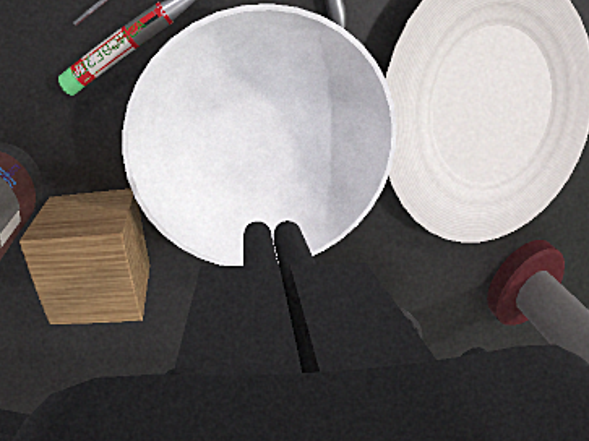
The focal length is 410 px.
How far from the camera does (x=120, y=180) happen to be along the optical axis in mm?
238

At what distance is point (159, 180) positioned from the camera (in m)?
0.223

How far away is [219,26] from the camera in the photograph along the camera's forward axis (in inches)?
7.31

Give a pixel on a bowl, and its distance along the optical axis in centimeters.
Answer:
[258,130], 24.0 centimeters

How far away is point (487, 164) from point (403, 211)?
0.252 ft

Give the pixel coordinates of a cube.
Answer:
[88,258]

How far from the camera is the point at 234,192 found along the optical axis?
254 mm

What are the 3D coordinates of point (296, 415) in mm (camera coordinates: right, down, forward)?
(0, 15, 30)

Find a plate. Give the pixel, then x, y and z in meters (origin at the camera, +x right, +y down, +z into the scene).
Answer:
(489,101), at (0.142, -0.083, 0.266)

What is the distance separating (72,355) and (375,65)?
1.026ft

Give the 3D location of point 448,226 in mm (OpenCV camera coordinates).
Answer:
(115, 5, 294)

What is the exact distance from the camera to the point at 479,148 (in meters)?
0.282

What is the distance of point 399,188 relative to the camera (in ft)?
0.875

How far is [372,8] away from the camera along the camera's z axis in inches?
8.80

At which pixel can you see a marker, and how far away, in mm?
(128, 39), 189 mm

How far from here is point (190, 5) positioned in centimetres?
20.1
